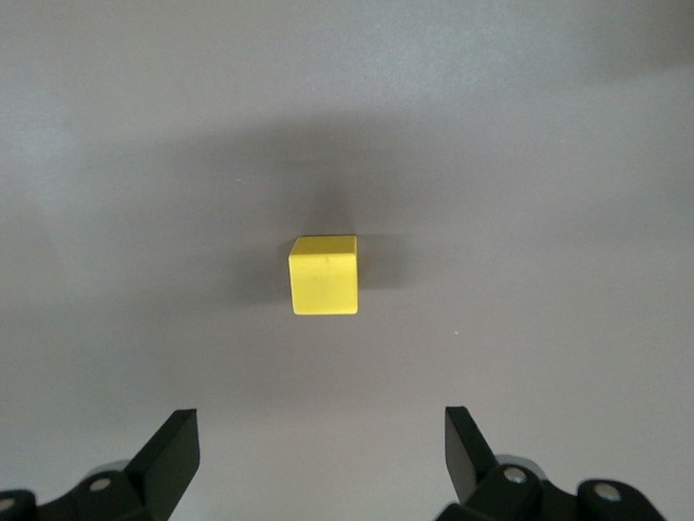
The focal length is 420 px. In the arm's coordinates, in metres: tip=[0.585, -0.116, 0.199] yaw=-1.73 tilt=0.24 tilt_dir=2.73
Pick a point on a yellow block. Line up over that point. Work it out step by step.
Yellow block: pixel (321, 259)
Where the gripper would land: (345, 271)
Gap right in the image ≈ -0.018 m
Gap up in the image ≈ 0.008 m
Image right, in the arm's axes = (cos(yaw), sin(yaw)) = (cos(-1.73), sin(-1.73)) = (-0.159, -0.987)
Image up, in the arm's axes = (-sin(yaw), cos(yaw)) = (0.987, -0.159)
Move = gap right × image right + gap up × image up = -0.018 × (-0.159, -0.987) + 0.008 × (0.987, -0.159) = (0.011, 0.016) m
Target = tip + move = (0.585, -0.116) + (0.011, 0.016) = (0.596, -0.100) m
Length of the move = √(0.011² + 0.016²) = 0.019 m
Already lined up (within 0.02 m)? 0.019 < 0.02, so yes
